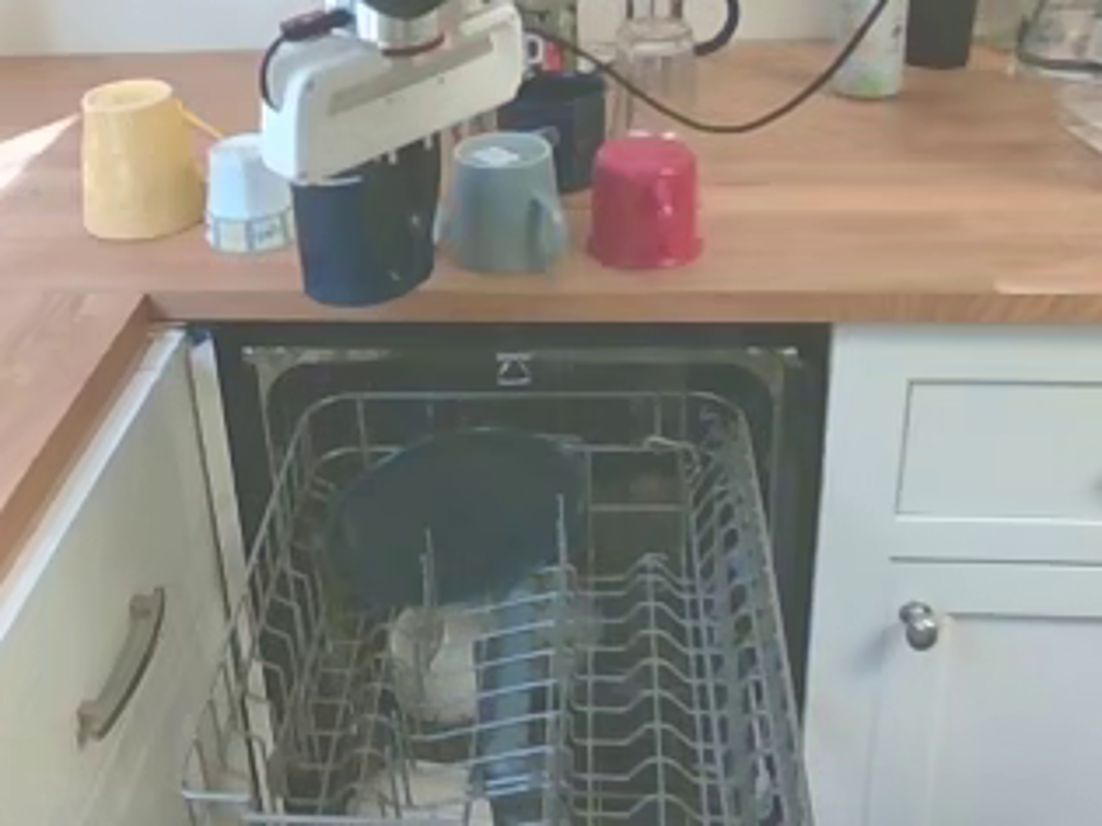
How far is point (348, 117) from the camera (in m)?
0.852
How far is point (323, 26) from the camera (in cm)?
83.3
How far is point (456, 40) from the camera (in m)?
0.897
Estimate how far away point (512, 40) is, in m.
0.925
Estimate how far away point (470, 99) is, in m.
0.919
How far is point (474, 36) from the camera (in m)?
0.906
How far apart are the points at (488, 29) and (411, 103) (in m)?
0.078
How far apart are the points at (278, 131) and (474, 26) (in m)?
0.146
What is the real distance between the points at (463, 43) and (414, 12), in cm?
18.8
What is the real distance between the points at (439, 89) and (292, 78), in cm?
11.6
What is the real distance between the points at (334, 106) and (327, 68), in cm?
2.8
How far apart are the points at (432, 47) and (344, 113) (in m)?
0.070
